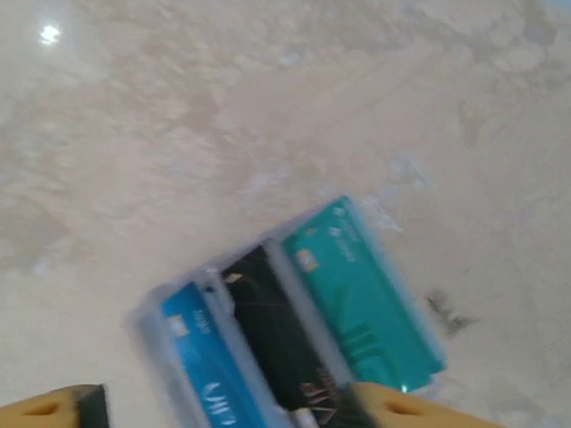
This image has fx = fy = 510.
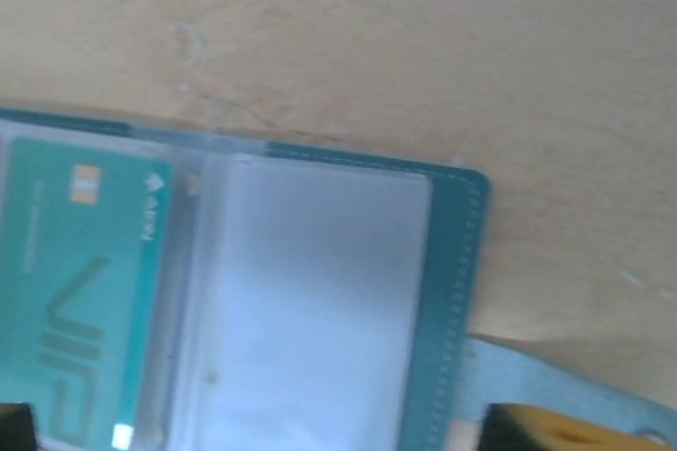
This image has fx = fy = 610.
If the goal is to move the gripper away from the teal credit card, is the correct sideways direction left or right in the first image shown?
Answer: left
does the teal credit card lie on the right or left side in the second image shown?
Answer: left
